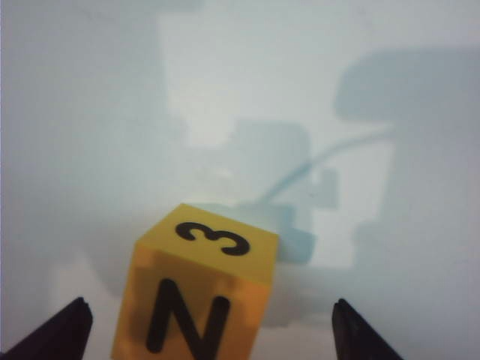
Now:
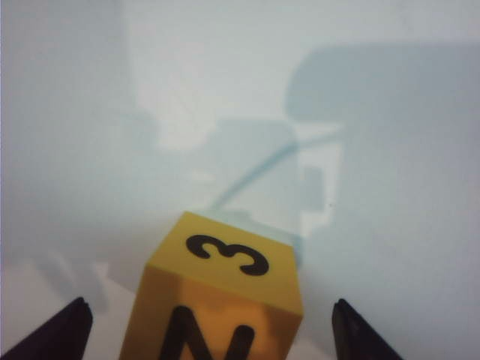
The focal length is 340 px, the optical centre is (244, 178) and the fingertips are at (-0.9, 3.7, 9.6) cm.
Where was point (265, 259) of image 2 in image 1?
[248, 243]
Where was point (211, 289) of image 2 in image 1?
[191, 264]
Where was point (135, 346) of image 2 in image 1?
[128, 316]
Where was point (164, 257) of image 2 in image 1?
[153, 238]
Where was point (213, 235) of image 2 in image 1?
[202, 223]
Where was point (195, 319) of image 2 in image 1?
[179, 291]
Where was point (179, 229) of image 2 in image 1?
[171, 217]
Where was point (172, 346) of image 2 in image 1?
[160, 316]
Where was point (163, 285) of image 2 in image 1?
[150, 260]
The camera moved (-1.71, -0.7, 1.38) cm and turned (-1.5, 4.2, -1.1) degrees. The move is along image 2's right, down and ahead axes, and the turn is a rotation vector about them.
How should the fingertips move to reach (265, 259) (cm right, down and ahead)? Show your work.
Same point in image 1: (248, 243)
Lens distortion: small
Corrected for the turn = (248, 243) rotated by (1.5, -4.2, 1.1) degrees = (222, 234)
Disparity in x = 222 - 265 = -43 px
Pixels from centre = 222 - 244 = -22 px
Depth = (focal length · move right - pixels from centre · move ahead) / disparity = (340 · (-1.71) - (-22) · 1.38) / (-43) = (-581.4 - (-30.36)) / (-43) = -551.04 / (-43) = 12.8 cm
Right of the camera = (x - centre x) · depth / focal length = (265 - 244) · 12.8 / 340 = 0.8 cm
Down from the camera = (y - centre y) · depth / focal length = (259 - 178) · 12.8 / 340 = 3.0 cm
Offset = (right, down, depth) - fingertips = (0.8, 3.0, 12.8) - (-0.9, 3.7, 9.6) = (1.7, -0.7, 3.2) cm
If I closed now, would that point be between the fingertips? no
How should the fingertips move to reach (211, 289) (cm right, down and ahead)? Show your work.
Same point in image 1: (191, 264)
Lens distortion: small
Corrected for the turn = (191, 264) rotated by (1.5, -4.2, 1.1) degrees = (164, 254)
Disparity in x = 164 - 211 = -47 px
Pixels from centre = 164 - 244 = -80 px
Depth = (focal length · move right - pixels from centre · move ahead) / disparity = (340 · (-1.71) - (-80) · 1.38) / (-47) = (-581.4 - (-110.4)) / (-47) = -471 / (-47) = 10.0 cm
Right of the camera = (x - centre x) · depth / focal length = (211 - 244) · 10.0 / 340 = -1.0 cm
Down from the camera = (y - centre y) · depth / focal length = (289 - 178) · 10.0 / 340 = 3.3 cm
Offset = (right, down, depth) - fingertips = (-1.0, 3.3, 10.0) - (-0.9, 3.7, 9.6) = (-0.1, -0.4, 0.4) cm
If I closed now, would that point be between the fingertips? maybe
